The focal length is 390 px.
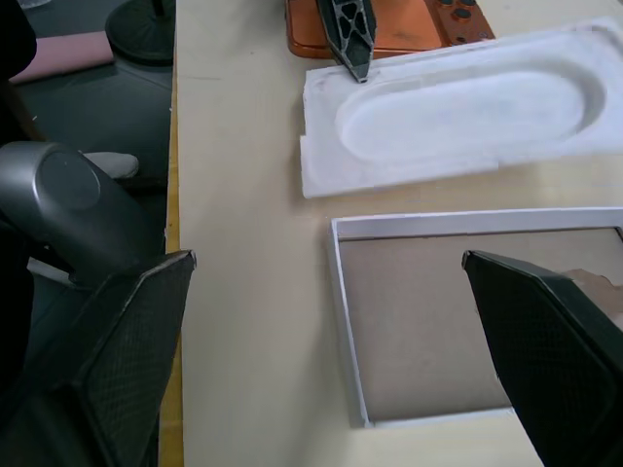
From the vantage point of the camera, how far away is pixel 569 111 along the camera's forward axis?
201 mm

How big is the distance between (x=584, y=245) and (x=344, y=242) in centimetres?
13.4

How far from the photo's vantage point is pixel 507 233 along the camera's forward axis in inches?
8.23

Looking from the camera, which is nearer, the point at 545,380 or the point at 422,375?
the point at 545,380

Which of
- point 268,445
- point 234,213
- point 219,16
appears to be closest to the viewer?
point 268,445

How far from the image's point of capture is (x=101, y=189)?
37.1 cm

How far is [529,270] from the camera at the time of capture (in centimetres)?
7.5

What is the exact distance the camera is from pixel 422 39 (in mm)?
276

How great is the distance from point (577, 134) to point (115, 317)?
0.220 metres

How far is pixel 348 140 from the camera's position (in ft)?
0.689

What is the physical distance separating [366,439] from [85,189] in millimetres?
332

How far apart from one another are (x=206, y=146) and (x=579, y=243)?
0.220 meters

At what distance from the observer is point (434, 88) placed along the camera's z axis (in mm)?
220

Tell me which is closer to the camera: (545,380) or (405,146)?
(545,380)

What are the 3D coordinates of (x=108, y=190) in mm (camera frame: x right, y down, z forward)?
(-197, -43, 379)

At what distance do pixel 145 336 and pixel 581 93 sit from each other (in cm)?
24.0

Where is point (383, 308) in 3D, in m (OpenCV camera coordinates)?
(0.036, 0.035, 0.179)

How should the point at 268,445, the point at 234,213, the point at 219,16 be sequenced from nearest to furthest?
the point at 268,445 < the point at 234,213 < the point at 219,16

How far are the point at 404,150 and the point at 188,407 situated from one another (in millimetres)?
161

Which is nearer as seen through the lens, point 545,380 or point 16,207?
point 545,380

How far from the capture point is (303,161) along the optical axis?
0.205 meters

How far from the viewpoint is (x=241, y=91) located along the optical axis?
0.259m

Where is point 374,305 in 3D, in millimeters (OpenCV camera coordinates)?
(32, 34, 180)
